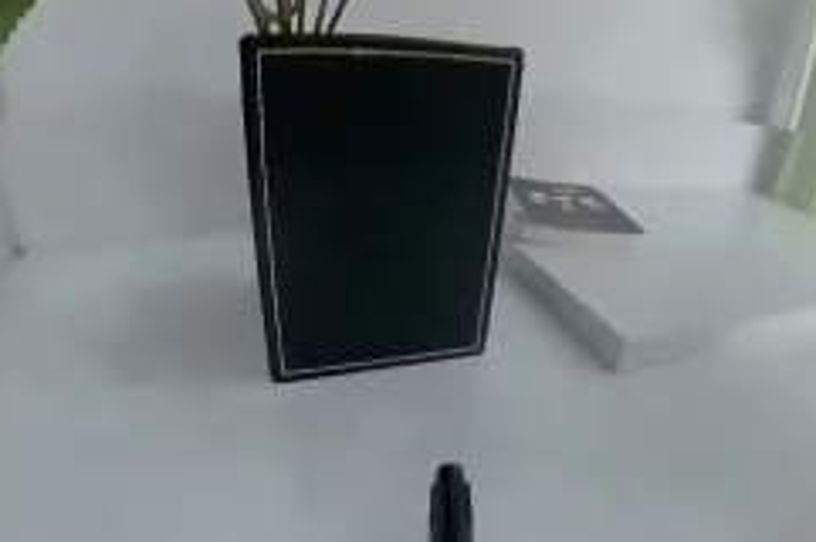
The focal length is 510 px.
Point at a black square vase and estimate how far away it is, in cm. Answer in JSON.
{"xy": [380, 143], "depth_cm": 15.3}
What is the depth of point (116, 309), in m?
0.22
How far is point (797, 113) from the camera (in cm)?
46.1
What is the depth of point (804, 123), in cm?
42.6
